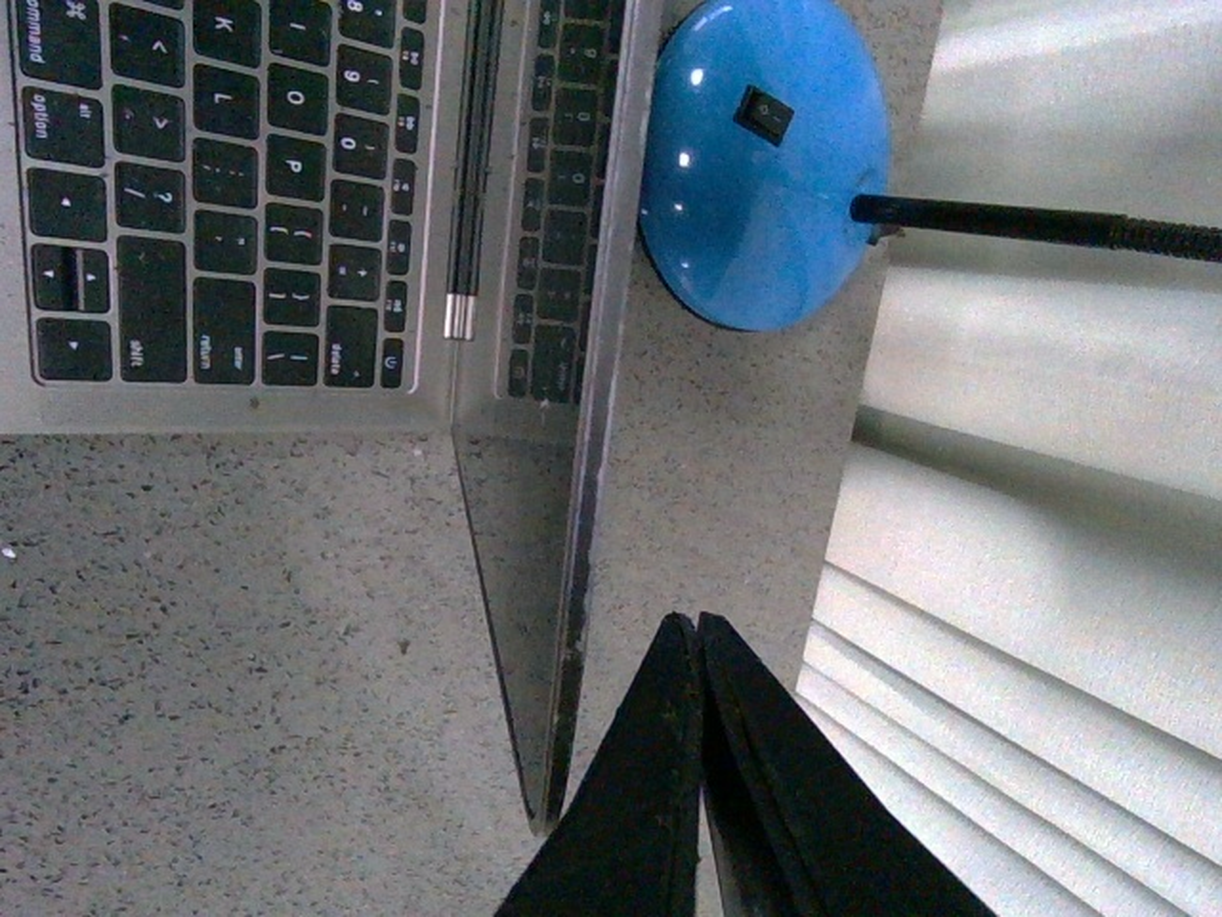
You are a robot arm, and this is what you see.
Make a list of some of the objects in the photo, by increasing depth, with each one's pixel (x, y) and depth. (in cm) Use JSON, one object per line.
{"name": "silver laptop", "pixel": [216, 214], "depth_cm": 21.4}
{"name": "black rod", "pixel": [1110, 232], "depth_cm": 24.6}
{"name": "blue round object", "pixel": [768, 119], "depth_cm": 28.2}

